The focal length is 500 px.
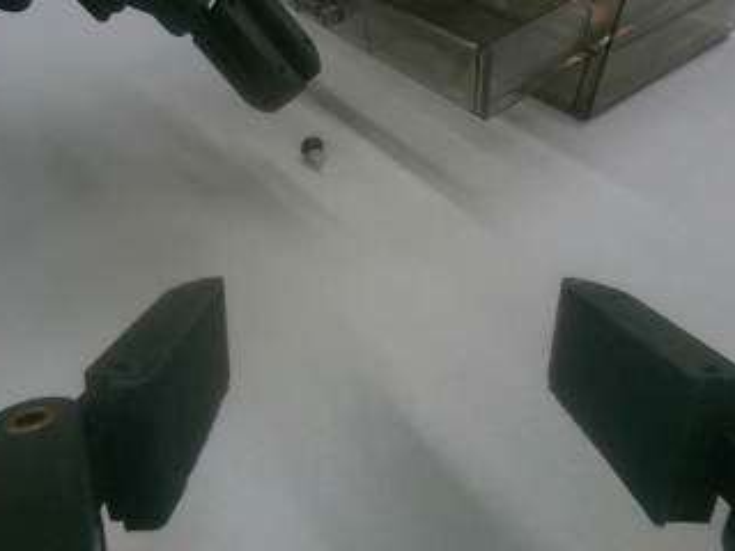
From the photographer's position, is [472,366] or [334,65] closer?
[472,366]

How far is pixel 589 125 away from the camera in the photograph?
0.830 ft

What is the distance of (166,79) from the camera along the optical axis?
29.5cm

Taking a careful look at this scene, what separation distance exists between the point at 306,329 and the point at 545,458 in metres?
0.09

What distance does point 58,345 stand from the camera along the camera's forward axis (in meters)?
0.18

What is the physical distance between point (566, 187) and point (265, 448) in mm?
168

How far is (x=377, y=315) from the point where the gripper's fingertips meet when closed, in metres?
0.07

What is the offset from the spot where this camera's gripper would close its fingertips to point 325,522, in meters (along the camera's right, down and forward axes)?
(-0.016, 0.063, 0.030)

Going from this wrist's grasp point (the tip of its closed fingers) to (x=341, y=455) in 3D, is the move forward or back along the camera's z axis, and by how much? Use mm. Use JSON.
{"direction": "forward", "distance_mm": 42}

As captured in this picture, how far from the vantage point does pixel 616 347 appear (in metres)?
0.08

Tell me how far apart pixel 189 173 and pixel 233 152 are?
0.02 m

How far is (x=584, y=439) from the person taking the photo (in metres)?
0.16

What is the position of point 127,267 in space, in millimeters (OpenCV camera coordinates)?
(-101, -3, 205)

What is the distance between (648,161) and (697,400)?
19.8 centimetres

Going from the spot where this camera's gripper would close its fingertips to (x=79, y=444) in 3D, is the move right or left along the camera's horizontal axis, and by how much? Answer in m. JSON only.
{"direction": "left", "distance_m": 0.039}

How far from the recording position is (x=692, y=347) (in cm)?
7.6

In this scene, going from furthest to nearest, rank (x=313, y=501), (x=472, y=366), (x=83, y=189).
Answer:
(x=83, y=189) → (x=472, y=366) → (x=313, y=501)

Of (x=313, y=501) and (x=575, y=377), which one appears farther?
(x=313, y=501)

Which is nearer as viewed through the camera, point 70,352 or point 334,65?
point 70,352

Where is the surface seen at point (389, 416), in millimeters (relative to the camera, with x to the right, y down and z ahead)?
(7, 46, 162)

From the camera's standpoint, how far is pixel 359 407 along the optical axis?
0.16 m

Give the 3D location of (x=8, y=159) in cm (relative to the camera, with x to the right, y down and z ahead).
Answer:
(-18.9, -6.1, 25.2)

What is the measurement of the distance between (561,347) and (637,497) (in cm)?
2.8

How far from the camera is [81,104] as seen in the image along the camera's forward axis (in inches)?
11.10

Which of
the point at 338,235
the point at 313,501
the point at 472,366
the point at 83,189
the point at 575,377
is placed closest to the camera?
the point at 575,377

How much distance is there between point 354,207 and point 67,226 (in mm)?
131

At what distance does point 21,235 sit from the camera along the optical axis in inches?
8.56
